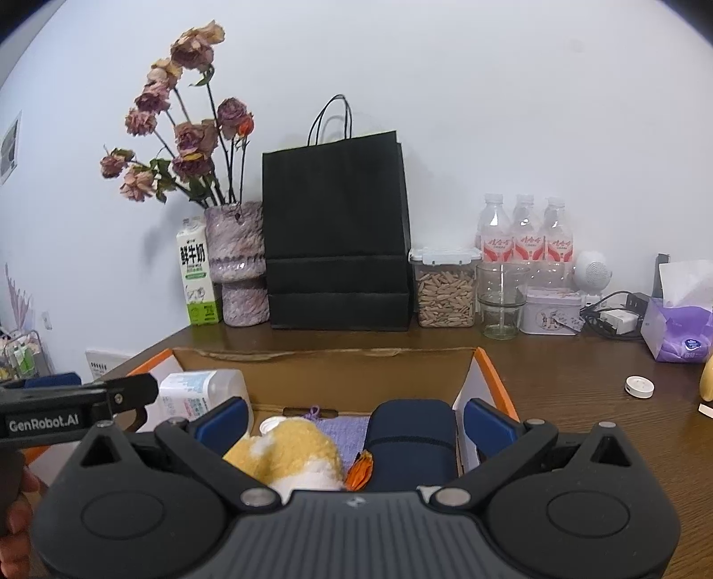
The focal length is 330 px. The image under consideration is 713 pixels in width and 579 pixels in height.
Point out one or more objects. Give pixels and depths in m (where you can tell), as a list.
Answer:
- tissue pack (680, 332)
- purple cloth (343, 432): 0.283 m
- glass (501, 303)
- loose white cap (640, 386)
- yellow plush toy (290, 452): 0.185 m
- navy roll (412, 439): 0.231 m

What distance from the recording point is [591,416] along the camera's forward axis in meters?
0.268

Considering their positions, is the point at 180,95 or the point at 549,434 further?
the point at 180,95

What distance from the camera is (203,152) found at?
46.3 centimetres

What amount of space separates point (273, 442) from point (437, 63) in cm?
68.5

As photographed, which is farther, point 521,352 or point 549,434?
point 521,352

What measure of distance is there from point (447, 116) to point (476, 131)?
0.203ft

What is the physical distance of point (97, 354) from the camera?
0.984 metres

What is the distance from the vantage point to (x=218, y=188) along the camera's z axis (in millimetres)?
542

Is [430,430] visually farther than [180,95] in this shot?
No

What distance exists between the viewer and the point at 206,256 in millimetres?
635

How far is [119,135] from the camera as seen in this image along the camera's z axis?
69.1cm

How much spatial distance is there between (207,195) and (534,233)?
0.621 metres

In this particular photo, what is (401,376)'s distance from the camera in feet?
0.990

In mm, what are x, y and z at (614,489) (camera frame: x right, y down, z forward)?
(53, 35, 46)

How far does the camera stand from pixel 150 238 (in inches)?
30.23

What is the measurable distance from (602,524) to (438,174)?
62.4 cm

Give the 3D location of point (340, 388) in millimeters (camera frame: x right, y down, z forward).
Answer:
(-17, 64, 314)
